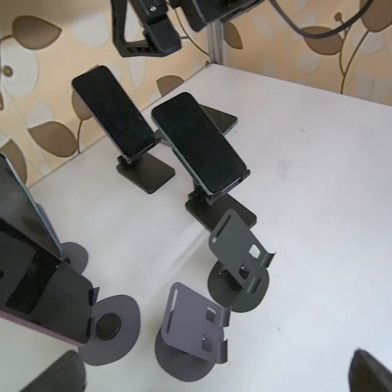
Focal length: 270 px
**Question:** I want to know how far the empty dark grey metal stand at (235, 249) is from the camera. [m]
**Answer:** around 0.312 metres

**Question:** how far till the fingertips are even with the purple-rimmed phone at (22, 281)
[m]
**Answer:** around 0.123 metres

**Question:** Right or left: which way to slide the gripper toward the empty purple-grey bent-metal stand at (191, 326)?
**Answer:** left

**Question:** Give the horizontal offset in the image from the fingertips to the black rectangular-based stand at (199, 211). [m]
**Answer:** left: 0.026 metres

